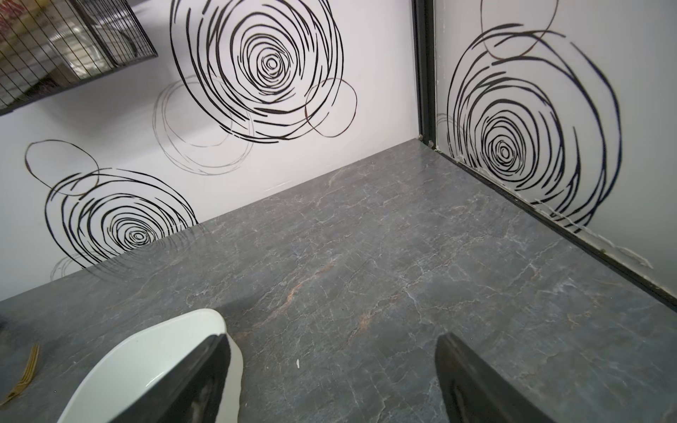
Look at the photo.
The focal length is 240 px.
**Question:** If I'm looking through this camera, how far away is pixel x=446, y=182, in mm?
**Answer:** 414 mm

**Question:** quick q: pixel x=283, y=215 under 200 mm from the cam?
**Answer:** No

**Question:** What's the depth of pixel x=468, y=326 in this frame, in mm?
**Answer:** 240 mm

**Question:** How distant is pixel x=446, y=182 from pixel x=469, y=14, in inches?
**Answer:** 10 in

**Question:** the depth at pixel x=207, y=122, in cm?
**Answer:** 51 cm

